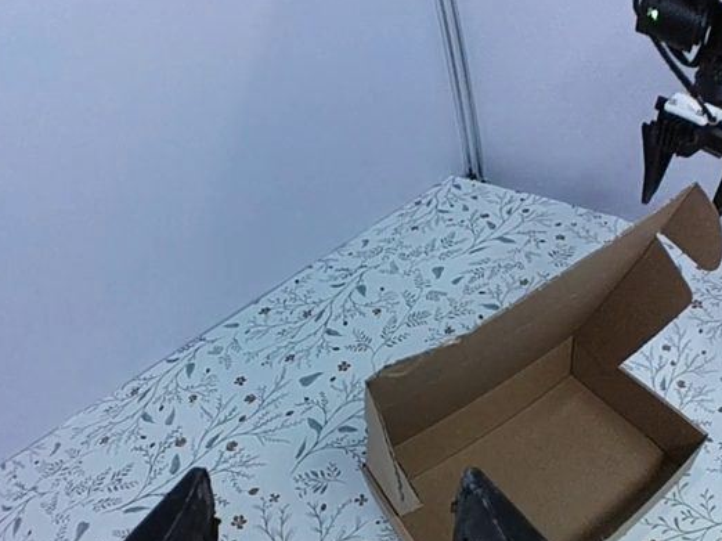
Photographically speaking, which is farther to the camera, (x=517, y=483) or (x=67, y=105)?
(x=67, y=105)

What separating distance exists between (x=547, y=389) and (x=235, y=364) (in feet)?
1.342

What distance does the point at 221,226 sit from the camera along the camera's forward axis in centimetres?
67.5

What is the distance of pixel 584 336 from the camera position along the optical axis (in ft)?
1.452

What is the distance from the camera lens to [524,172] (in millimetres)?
906

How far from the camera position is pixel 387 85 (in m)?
0.791

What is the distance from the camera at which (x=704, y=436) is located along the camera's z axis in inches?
12.63

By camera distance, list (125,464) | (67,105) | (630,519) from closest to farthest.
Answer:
(630,519) < (67,105) < (125,464)

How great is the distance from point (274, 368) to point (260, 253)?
0.203 m

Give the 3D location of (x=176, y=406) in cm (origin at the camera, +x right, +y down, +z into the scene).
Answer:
(-24.8, 18.6, 58.8)

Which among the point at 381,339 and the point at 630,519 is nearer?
the point at 630,519

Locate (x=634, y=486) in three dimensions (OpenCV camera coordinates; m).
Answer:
(0.259, 0.204, 0.364)

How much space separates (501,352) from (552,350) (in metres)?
0.160

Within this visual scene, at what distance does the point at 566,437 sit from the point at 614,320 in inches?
5.21

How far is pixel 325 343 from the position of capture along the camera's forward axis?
636 mm

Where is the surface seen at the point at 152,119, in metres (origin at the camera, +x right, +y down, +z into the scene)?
(-0.272, -0.197, 0.556)

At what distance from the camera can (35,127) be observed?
0.459m

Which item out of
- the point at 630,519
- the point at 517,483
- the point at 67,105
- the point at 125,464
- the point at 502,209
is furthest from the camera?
the point at 502,209

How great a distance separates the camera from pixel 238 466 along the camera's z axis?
49.1 cm

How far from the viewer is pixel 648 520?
333 millimetres

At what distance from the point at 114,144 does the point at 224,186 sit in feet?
0.576

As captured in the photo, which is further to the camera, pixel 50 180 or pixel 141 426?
pixel 141 426

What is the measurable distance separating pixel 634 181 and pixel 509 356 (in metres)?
0.561
